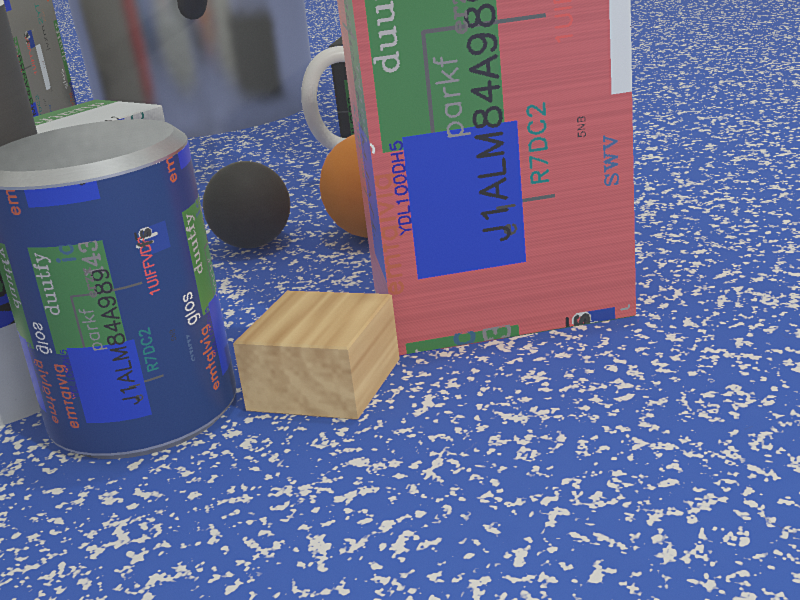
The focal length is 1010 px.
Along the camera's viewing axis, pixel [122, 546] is 320 millimetres out.
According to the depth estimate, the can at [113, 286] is 341 millimetres from the camera.
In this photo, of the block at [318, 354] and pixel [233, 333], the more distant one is pixel [233, 333].
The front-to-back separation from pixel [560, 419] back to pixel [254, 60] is 461 millimetres.
